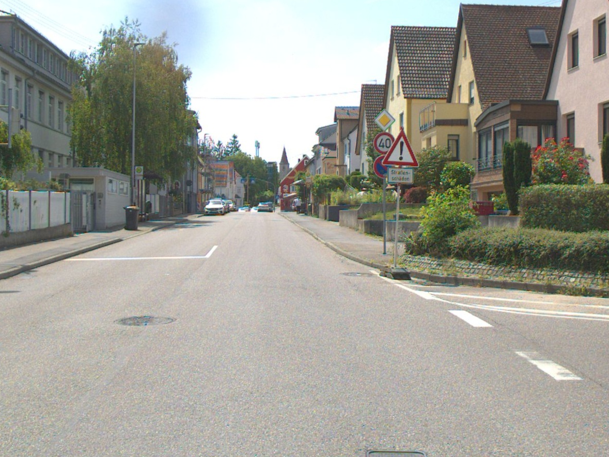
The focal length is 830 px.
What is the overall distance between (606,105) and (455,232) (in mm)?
12655

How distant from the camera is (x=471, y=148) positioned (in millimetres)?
44568

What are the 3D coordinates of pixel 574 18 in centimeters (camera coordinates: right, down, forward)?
(994, -735, 3032)

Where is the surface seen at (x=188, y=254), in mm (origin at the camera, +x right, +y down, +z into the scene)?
(-3250, 680, 23417)

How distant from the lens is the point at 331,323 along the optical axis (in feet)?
33.2

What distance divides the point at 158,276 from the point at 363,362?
9.42 meters

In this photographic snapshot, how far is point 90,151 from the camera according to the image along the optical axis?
164ft

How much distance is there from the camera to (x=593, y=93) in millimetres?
28646

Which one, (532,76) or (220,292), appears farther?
(532,76)

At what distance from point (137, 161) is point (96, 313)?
1573 inches

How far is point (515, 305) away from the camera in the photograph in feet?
39.8

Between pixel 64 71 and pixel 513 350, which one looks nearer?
pixel 513 350

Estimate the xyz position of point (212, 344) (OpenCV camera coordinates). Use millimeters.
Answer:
(-974, 1160, 8850)

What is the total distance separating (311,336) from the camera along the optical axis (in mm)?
9196

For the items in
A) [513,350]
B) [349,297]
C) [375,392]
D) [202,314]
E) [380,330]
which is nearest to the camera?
[375,392]

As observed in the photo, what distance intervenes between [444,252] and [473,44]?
93.8 feet

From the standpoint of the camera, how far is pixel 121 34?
51306mm

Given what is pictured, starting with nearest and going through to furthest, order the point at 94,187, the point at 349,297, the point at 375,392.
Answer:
the point at 375,392 < the point at 349,297 < the point at 94,187

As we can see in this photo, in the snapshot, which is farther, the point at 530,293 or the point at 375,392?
the point at 530,293

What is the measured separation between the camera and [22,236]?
85.8 feet

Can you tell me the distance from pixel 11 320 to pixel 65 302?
175cm

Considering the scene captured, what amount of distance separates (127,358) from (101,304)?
441 centimetres

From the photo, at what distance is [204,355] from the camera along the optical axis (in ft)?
26.5
